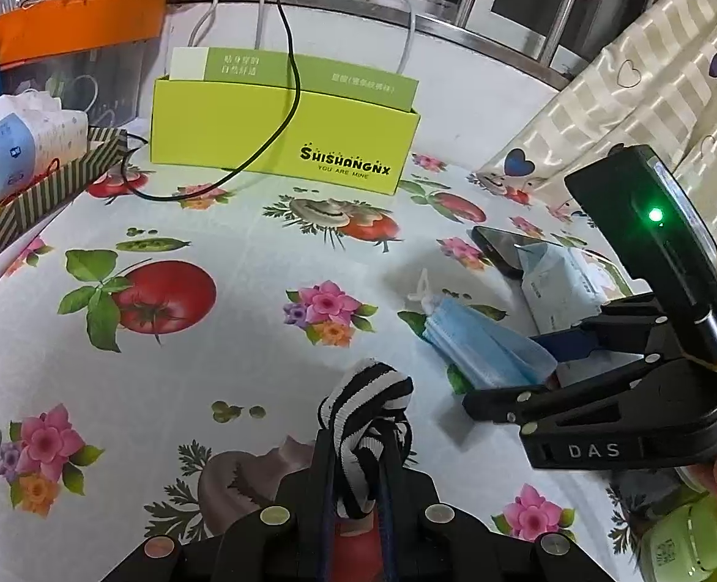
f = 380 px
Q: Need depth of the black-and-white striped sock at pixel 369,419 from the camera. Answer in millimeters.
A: 106 mm.
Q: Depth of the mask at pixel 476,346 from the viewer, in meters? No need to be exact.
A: 0.20 m.
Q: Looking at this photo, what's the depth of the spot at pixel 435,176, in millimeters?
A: 510 mm.
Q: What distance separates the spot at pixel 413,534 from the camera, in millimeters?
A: 69 mm.
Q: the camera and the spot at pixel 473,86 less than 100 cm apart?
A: Yes.
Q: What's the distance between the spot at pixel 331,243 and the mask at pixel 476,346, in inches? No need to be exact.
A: 6 in.
